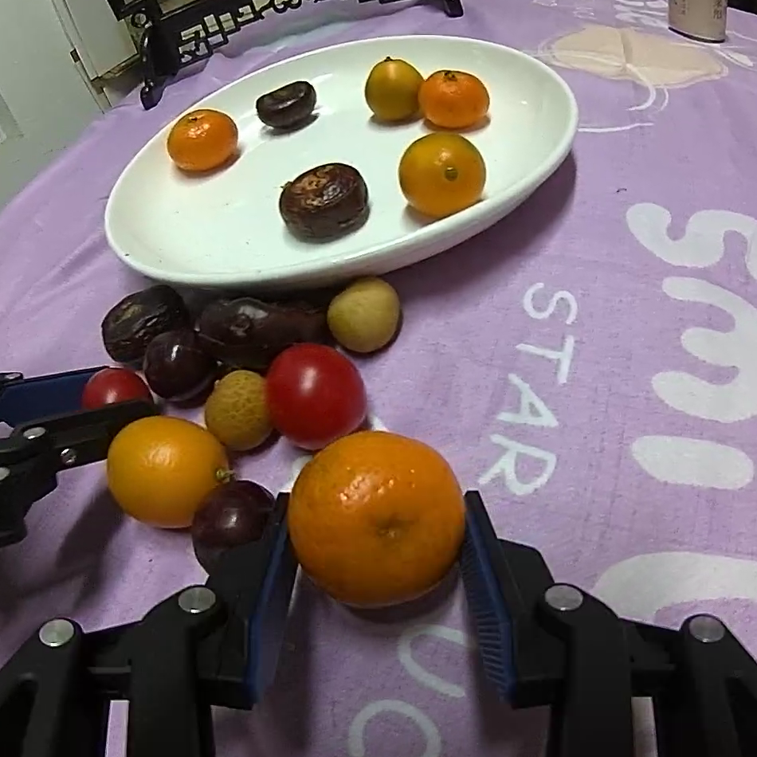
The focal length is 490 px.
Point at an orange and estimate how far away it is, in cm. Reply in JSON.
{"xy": [378, 504], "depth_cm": 9.5}
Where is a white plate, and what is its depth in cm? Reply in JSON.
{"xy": [213, 230], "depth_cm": 23.2}
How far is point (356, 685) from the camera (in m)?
0.110
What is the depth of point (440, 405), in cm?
15.5
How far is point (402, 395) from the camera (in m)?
0.161
